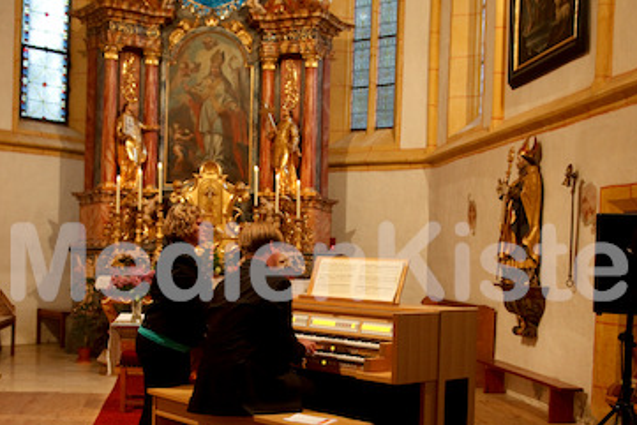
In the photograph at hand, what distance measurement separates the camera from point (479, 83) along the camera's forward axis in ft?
40.8

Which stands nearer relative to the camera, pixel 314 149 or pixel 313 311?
pixel 313 311

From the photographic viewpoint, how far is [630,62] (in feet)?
25.6

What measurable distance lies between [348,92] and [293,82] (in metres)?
1.73

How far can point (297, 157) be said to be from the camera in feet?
41.6

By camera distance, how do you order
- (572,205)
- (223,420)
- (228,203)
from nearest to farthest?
(223,420) < (572,205) < (228,203)

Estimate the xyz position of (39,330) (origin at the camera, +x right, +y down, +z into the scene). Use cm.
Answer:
(-448, 189, 1282)

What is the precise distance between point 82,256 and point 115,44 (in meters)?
3.23

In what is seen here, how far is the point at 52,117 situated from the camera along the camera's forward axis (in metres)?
13.5

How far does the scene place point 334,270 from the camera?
5040 mm

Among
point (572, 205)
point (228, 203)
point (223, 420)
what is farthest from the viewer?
point (228, 203)

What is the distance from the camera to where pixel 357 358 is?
173 inches

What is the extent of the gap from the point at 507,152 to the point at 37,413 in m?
6.38

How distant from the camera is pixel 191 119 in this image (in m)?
12.8

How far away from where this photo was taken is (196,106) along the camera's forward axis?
42.2ft

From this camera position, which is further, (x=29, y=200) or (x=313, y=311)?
(x=29, y=200)

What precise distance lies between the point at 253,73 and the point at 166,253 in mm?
8547

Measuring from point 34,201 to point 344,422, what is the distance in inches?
400

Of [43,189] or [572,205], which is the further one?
[43,189]

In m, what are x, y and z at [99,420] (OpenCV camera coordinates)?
(-1.99, 1.89, 7.24)

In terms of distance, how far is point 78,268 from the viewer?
39.8 feet

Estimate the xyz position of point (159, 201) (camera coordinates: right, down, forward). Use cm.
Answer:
(-238, -16, 1217)

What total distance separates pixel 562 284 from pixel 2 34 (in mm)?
9355
